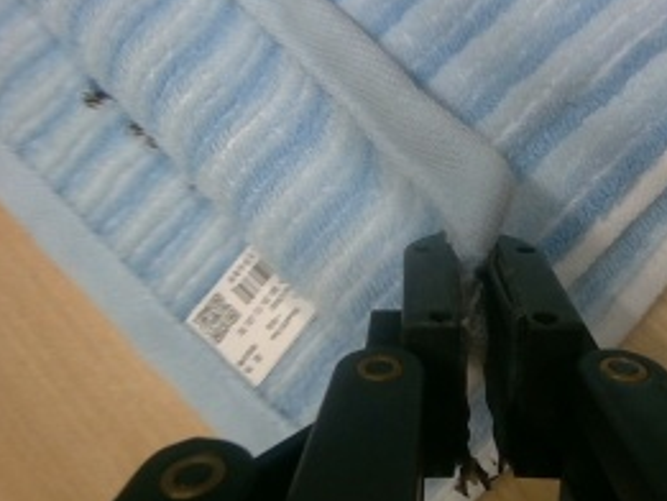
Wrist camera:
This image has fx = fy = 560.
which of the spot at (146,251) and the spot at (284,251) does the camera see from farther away The spot at (146,251).
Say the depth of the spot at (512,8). 14.7 cm.
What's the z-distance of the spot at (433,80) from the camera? 14.5 cm.
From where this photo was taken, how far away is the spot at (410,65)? 14.9 cm.
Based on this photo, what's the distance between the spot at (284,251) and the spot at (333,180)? 2.1 cm.
